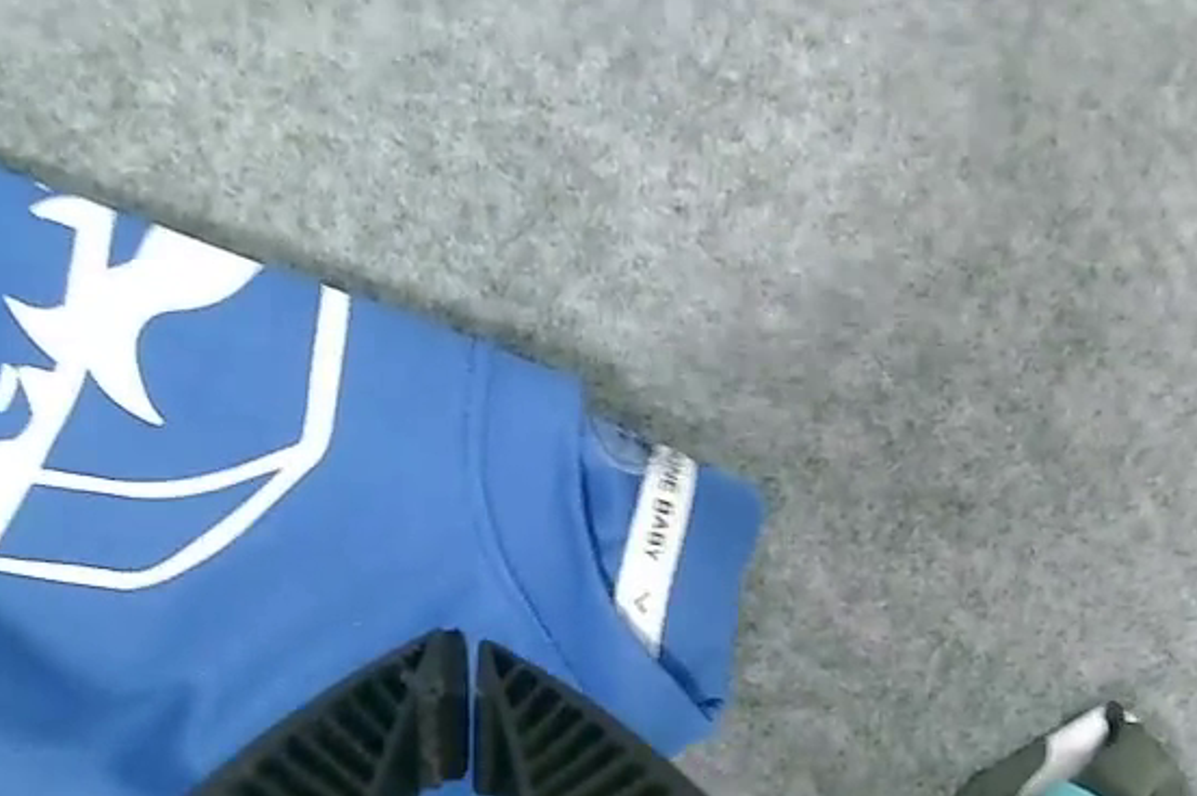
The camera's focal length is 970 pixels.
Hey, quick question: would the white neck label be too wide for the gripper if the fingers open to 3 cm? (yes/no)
No.
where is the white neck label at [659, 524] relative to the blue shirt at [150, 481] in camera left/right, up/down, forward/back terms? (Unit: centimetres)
10.9 right, 0.9 down, 0.1 back
